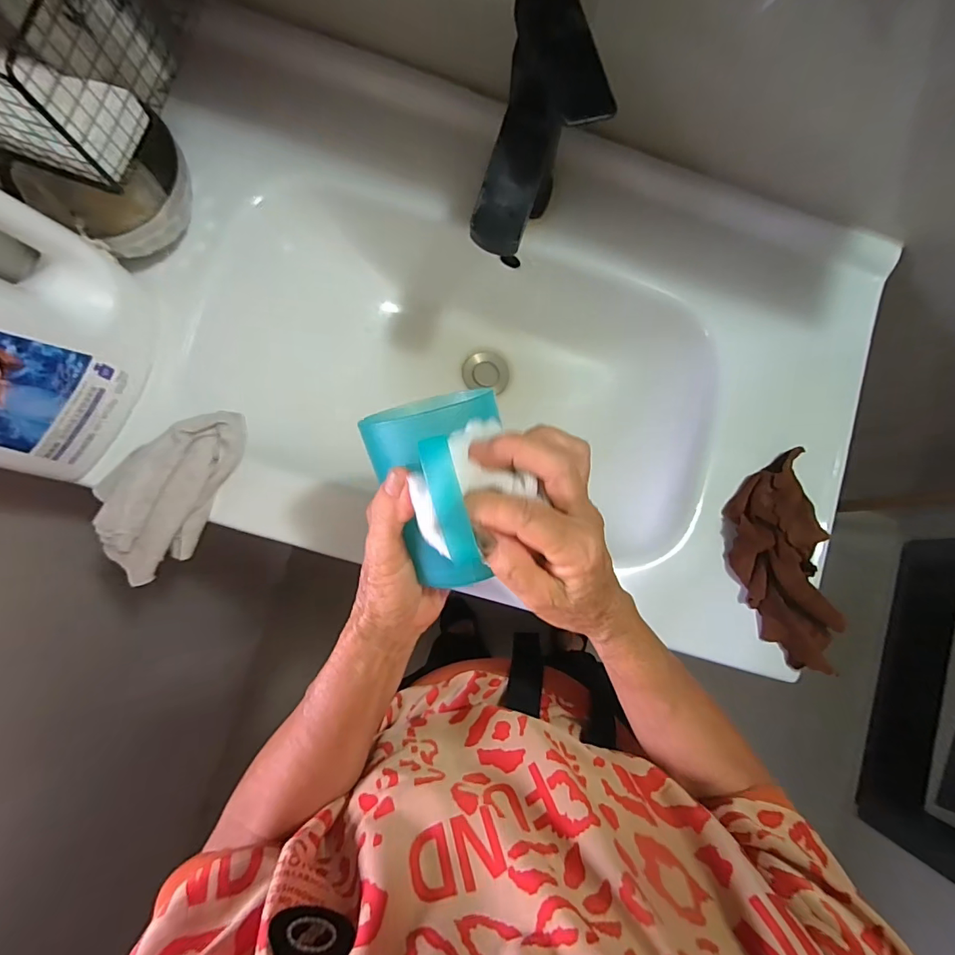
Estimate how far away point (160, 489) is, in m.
0.369
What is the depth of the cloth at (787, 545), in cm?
45.5
